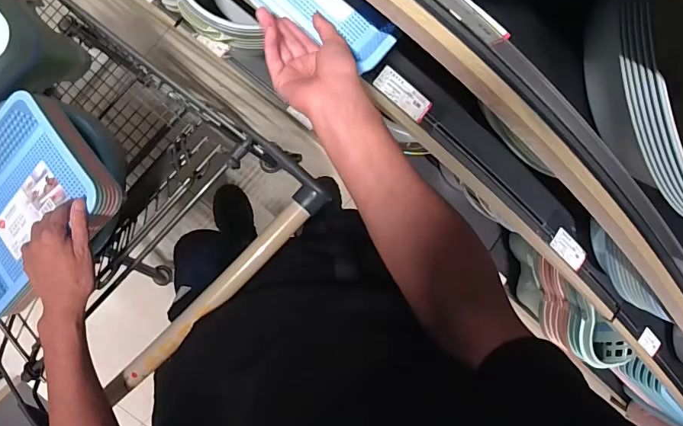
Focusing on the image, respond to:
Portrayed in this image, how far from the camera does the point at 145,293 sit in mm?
1257

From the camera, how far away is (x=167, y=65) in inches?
50.95

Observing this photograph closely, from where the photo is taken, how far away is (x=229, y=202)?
135.7cm

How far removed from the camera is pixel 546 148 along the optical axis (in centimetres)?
42.7

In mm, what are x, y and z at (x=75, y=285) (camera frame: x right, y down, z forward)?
(-279, 89, 444)

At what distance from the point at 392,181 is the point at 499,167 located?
1.284 feet

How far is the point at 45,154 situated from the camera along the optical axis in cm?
53.1

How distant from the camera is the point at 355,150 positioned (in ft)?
1.420

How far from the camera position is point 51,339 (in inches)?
16.68

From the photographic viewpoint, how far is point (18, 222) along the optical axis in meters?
0.545

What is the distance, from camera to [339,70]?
447 mm

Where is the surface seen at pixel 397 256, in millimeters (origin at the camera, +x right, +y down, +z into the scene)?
(52, 40, 427)

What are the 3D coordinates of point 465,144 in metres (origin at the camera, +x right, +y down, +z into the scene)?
(0.202, -0.103, 0.736)
